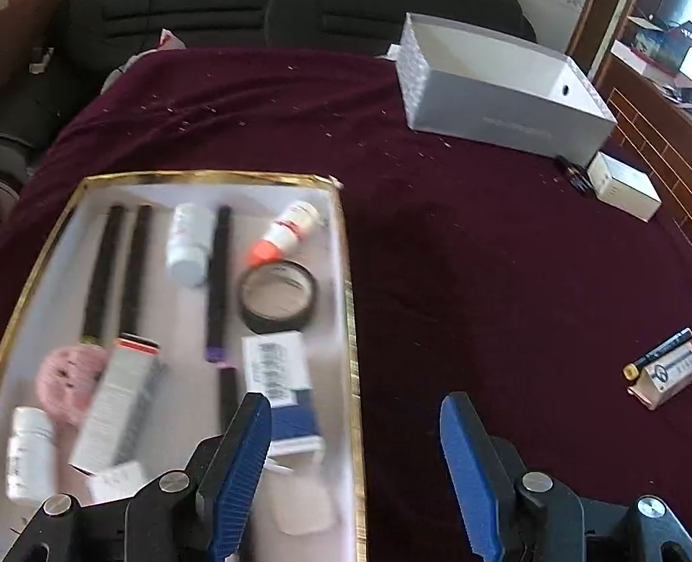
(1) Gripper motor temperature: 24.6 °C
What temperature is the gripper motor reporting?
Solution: 24.6 °C
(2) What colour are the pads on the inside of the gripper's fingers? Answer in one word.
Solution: Blue
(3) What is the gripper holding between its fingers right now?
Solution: Nothing
(4) Which is more close to camera, the spot at x=351, y=97 or the large grey open box @ x=504, y=90?
Solution: The large grey open box @ x=504, y=90
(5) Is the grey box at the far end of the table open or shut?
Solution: Open
(6) depth from camera for the small white box @ x=624, y=183
Give it in centimeters. No need to be exact.
Solution: 46 cm
